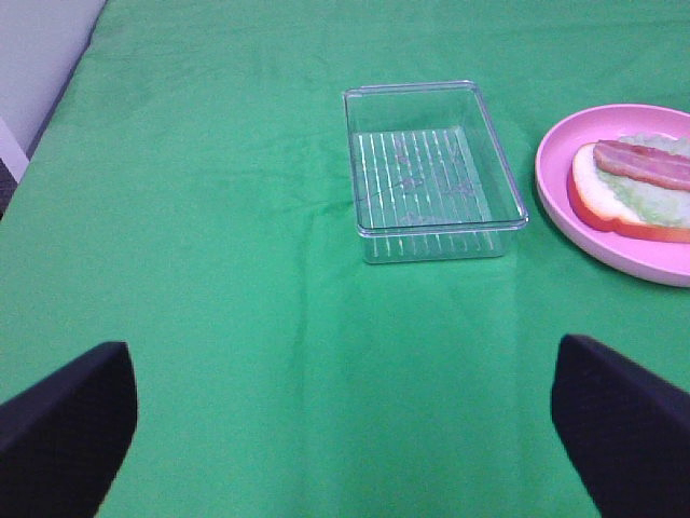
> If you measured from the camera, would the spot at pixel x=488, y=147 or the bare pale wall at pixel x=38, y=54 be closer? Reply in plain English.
Comparing the spot at pixel x=488, y=147 with the bare pale wall at pixel x=38, y=54, the nearer to the camera is the spot at pixel x=488, y=147.
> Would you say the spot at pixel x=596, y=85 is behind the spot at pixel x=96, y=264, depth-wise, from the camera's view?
yes
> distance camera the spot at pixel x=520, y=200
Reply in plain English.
By my estimate, the spot at pixel x=520, y=200 is 0.425 metres from the camera.
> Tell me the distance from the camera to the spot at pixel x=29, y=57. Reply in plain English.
The picture puts the spot at pixel x=29, y=57 at a depth of 0.590 metres.
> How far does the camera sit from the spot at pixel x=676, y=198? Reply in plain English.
The spot at pixel x=676, y=198 has a depth from the camera of 0.456 metres.
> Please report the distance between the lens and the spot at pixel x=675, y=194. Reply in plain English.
The picture puts the spot at pixel x=675, y=194 at a depth of 0.458 metres.
